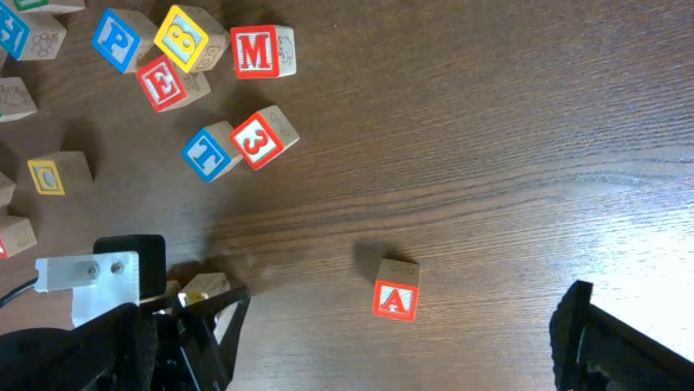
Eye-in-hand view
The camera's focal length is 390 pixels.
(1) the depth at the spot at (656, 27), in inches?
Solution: 8.3 inches
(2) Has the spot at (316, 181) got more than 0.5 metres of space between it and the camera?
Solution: no
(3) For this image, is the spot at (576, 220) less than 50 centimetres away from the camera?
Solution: yes
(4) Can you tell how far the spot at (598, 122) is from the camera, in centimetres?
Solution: 23.3 centimetres
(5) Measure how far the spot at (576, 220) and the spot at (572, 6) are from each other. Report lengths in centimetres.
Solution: 13.2 centimetres
